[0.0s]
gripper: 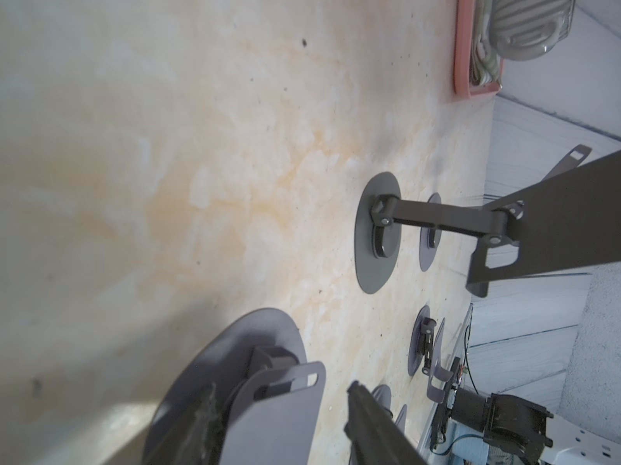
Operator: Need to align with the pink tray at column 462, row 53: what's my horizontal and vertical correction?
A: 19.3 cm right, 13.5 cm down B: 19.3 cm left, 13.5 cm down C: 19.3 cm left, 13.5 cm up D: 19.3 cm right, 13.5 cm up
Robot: D
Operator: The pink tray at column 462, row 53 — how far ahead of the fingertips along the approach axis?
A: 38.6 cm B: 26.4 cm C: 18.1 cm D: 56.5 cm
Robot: B
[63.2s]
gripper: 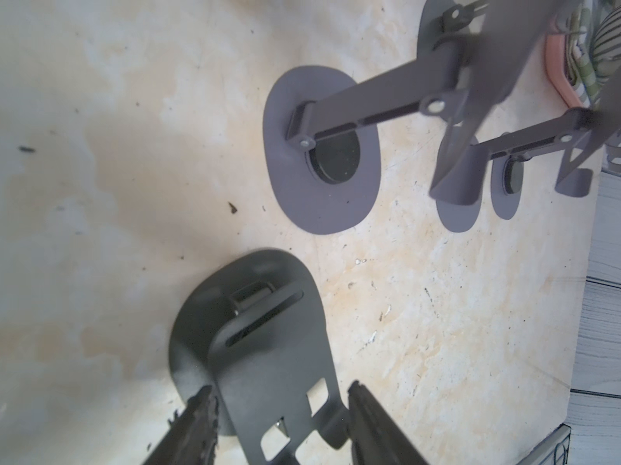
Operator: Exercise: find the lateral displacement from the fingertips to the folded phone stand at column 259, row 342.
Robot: 0.8 cm left.
